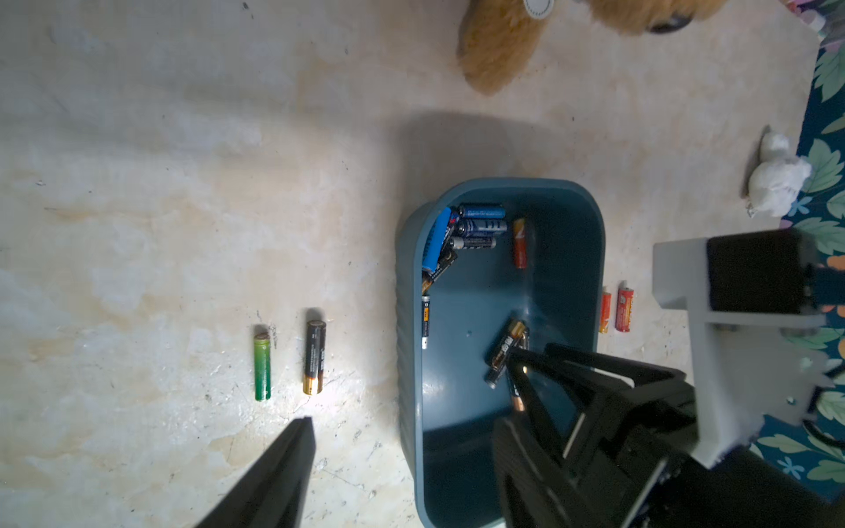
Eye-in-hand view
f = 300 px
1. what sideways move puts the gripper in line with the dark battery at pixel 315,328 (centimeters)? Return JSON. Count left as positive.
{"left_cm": 6.7}
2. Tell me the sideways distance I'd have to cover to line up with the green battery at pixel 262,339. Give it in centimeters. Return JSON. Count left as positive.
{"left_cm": 10.0}
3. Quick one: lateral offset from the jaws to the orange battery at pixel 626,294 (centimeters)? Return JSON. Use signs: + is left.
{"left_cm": -24.8}
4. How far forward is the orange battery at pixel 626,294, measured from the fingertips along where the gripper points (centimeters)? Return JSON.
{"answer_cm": 22.7}
